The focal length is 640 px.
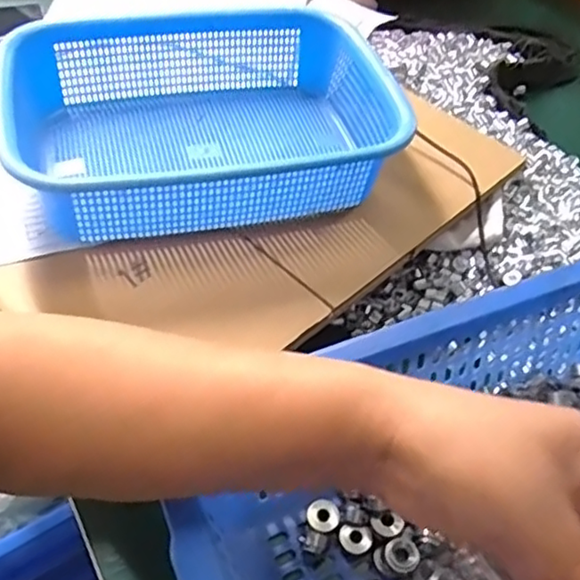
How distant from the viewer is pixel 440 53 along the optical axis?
28.19 inches

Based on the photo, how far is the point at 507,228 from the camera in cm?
53.1

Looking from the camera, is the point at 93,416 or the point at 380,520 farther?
the point at 380,520

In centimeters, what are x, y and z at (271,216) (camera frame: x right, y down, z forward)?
(-1.4, -5.5, 47.5)

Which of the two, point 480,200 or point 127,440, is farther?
point 480,200

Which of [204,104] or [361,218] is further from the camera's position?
[204,104]

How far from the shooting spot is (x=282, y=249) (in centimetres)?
47.1

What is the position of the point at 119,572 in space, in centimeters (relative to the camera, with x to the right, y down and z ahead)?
(-10.2, 16.9, 38.5)

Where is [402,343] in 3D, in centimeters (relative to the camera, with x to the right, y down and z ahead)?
(6.5, 3.1, 37.2)

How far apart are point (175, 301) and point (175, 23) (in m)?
0.249

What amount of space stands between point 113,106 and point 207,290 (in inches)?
8.49

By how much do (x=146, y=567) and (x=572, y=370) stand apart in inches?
12.29

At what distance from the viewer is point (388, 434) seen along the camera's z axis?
258 millimetres

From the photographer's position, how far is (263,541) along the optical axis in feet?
1.313

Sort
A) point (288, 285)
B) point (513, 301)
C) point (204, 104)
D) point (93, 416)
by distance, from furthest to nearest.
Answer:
point (204, 104) → point (288, 285) → point (513, 301) → point (93, 416)

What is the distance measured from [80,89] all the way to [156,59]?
6.9 cm

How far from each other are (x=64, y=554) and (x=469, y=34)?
787mm

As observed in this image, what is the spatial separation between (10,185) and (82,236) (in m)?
0.294

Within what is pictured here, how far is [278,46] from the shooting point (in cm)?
56.1

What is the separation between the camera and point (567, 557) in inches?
9.27

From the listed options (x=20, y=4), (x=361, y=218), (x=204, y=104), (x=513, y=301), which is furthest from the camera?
(x=20, y=4)

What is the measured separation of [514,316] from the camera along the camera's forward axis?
39.6 centimetres

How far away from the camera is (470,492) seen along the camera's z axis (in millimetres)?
243
